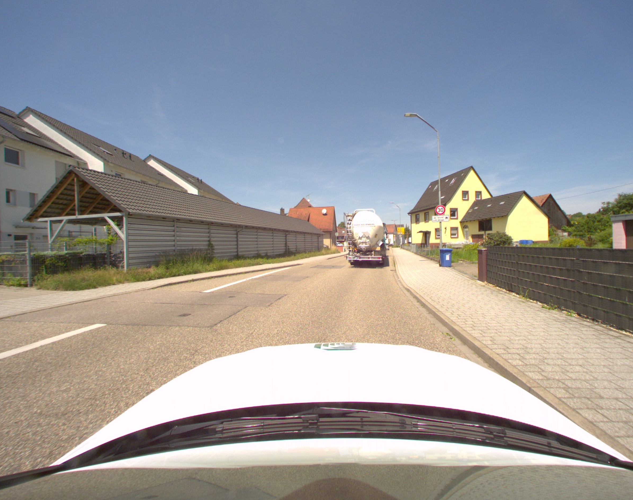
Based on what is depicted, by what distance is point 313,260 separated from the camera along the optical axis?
24.6 metres

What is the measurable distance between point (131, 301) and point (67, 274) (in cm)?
425

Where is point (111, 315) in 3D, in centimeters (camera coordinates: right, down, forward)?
(-454, 143, 607)

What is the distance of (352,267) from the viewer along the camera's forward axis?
17.3 m

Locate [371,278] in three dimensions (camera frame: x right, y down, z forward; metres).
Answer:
(2.62, 1.32, 12.00)

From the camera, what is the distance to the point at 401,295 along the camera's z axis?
7.79 m

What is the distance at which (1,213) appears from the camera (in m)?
17.2

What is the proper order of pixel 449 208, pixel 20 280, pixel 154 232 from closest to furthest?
pixel 20 280
pixel 154 232
pixel 449 208

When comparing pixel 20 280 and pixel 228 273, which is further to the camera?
pixel 228 273

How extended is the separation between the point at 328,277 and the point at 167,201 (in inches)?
388

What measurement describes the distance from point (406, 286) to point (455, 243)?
24.6 m

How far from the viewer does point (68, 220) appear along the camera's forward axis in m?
12.2

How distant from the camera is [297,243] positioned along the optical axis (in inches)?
1156

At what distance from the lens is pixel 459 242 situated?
102 feet

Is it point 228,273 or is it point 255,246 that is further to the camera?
point 255,246

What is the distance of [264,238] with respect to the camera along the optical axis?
22.3 meters

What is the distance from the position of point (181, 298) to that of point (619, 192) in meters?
79.4

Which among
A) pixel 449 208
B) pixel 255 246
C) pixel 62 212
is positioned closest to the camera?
pixel 62 212

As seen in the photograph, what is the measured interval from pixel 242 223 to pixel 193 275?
6868 millimetres

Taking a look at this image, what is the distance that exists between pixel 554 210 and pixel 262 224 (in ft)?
195

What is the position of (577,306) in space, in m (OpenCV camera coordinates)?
(4.83, 1.04, 4.51)

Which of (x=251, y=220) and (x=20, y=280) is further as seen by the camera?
(x=251, y=220)

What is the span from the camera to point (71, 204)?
43.8 ft
